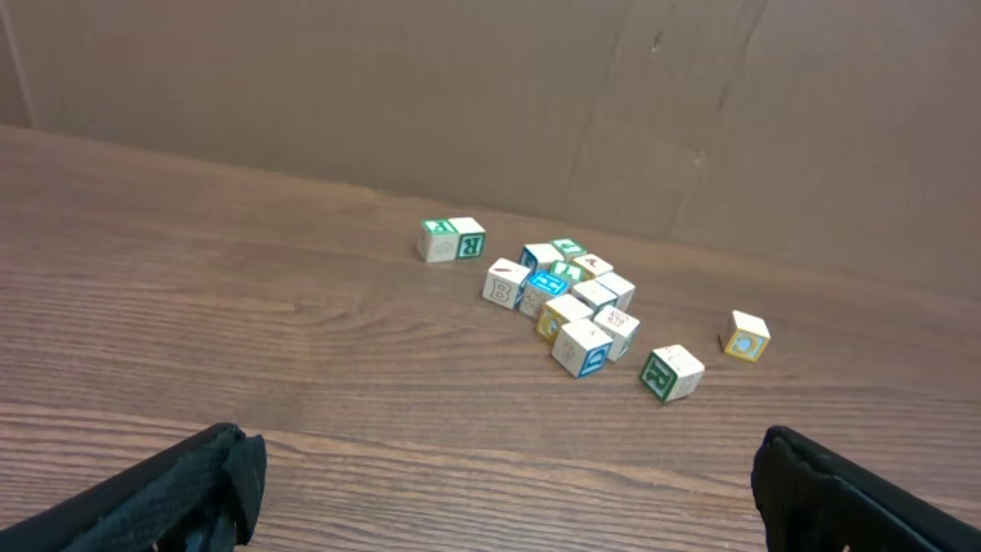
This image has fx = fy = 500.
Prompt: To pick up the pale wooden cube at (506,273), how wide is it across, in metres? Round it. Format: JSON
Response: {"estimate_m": 0.03}

